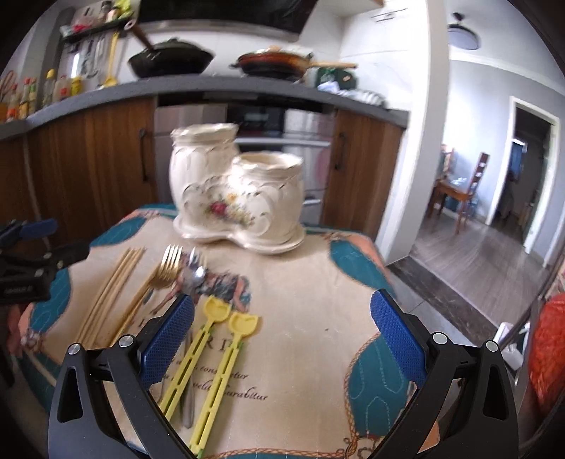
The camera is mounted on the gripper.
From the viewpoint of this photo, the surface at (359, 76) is 99.5 centimeters away.
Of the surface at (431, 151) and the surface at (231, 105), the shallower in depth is the surface at (231, 105).
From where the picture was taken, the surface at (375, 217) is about 107.6 centimeters away.
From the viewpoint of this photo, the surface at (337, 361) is 15.3 centimeters away.
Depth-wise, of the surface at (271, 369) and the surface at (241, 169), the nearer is the surface at (271, 369).
